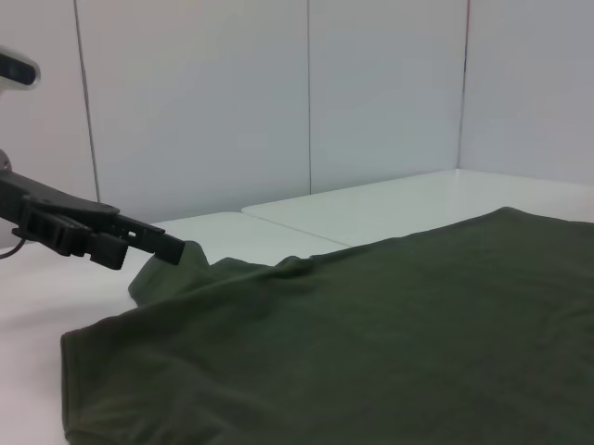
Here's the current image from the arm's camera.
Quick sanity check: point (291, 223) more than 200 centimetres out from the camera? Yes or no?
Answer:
No.
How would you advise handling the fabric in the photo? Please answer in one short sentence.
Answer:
Pinch the fabric at a raised fold or an edge and lift it slowly to avoid dragging or bunching it.
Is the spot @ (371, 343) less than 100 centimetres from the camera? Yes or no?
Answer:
Yes.
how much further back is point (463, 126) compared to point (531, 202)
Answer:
About 31.0 centimetres.
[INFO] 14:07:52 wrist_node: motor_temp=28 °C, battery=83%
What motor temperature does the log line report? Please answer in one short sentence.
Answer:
The log line reports a motor temperature of 28 °C.
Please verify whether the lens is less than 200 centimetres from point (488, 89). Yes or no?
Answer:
Yes.
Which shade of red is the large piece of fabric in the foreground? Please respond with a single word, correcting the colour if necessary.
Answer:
Green
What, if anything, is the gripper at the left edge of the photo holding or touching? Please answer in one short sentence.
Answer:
The gripper does not appear to be holding anything, although its tip is close to or possibly touching the fabric.
